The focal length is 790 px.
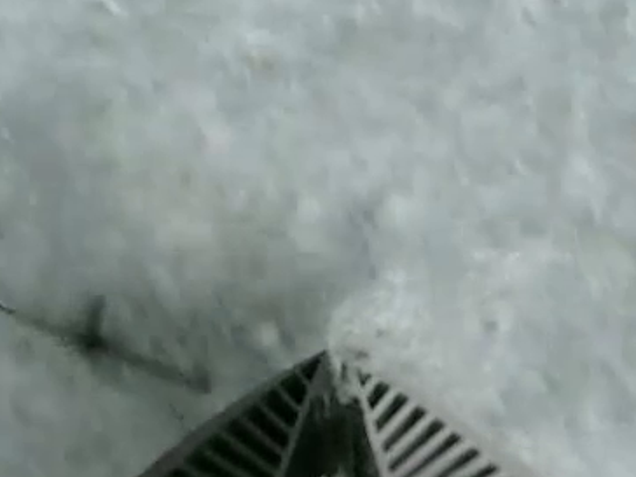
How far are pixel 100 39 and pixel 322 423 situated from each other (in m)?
0.141

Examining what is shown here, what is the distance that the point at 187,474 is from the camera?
0.100 metres

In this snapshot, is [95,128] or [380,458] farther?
[95,128]

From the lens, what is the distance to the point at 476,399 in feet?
0.541

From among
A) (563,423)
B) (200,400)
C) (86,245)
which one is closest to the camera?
(563,423)

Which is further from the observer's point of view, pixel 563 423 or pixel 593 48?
pixel 593 48

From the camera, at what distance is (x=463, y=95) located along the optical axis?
0.617 feet

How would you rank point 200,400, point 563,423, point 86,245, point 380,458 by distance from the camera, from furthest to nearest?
point 86,245
point 200,400
point 563,423
point 380,458

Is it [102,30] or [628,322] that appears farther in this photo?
[102,30]

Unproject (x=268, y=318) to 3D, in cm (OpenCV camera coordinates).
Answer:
(-1.1, 1.9, 18.2)

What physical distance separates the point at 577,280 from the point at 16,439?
13.3 centimetres

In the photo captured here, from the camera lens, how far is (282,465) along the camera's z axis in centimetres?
10.3

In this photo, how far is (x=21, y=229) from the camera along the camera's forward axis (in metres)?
0.206

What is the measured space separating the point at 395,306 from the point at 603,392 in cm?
4.8

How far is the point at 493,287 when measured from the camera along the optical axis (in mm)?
172

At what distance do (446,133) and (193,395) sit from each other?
0.085m

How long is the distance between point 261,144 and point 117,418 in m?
0.073

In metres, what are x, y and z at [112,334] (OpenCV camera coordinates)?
(-0.048, 0.023, 0.190)

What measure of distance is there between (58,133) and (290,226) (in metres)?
0.070

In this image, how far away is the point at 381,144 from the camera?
0.189 m

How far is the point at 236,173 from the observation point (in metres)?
0.196

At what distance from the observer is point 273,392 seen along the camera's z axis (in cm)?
12.1

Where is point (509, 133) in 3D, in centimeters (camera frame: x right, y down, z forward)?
(4.5, -2.5, 18.2)
